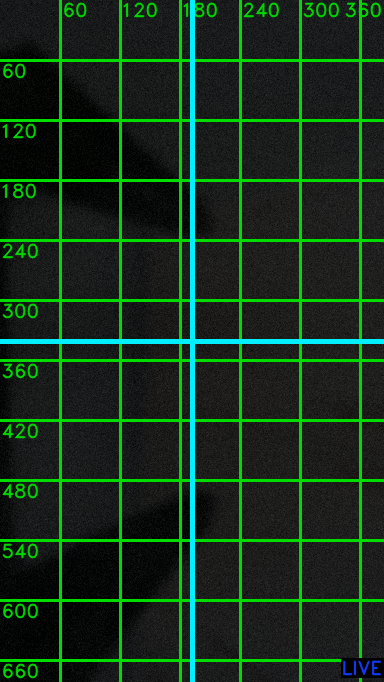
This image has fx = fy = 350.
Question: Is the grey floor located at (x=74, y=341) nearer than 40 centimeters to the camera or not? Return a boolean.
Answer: False

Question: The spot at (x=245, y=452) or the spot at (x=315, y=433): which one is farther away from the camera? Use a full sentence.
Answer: Measured from the camera, the farther of the spot at (x=245, y=452) and the spot at (x=315, y=433) is the spot at (x=245, y=452).

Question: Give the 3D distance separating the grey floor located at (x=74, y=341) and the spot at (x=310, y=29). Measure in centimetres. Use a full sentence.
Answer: The 3D distance between the grey floor located at (x=74, y=341) and the spot at (x=310, y=29) comes to 68.1 centimeters.

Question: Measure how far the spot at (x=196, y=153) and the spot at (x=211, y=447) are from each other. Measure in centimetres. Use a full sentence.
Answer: The distance of the spot at (x=196, y=153) from the spot at (x=211, y=447) is about 51.0 centimeters.

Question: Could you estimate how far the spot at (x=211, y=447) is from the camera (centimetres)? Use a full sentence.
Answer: From the lens, the spot at (x=211, y=447) is about 67.3 centimeters away.

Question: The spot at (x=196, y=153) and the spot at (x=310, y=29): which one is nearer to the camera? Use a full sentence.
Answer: Of the spot at (x=196, y=153) and the spot at (x=310, y=29), the one in front from the camera's view is the spot at (x=310, y=29).

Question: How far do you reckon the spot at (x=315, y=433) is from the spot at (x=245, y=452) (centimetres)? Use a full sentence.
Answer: The distance of the spot at (x=315, y=433) from the spot at (x=245, y=452) is about 13.8 centimeters.

